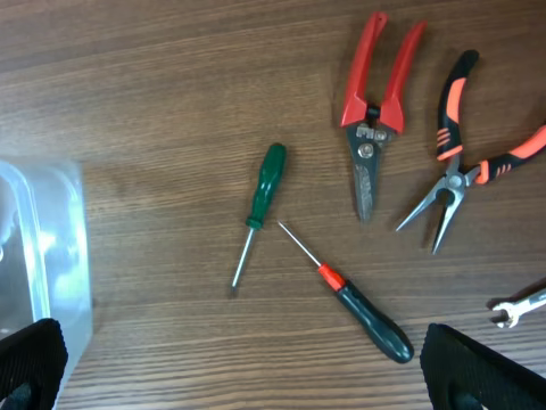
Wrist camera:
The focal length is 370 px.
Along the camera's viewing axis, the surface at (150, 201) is 0.324 m out.
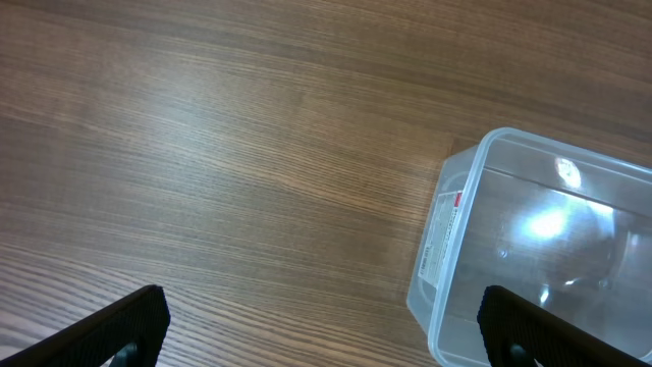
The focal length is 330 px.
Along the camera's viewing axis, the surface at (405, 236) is 0.340 m out.
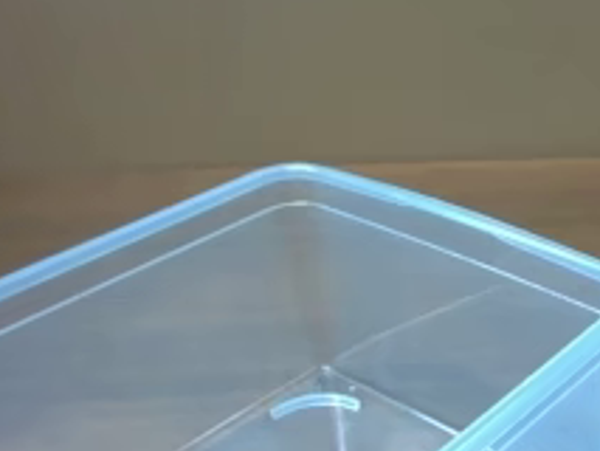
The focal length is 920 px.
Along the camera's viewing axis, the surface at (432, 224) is 0.333 m out.
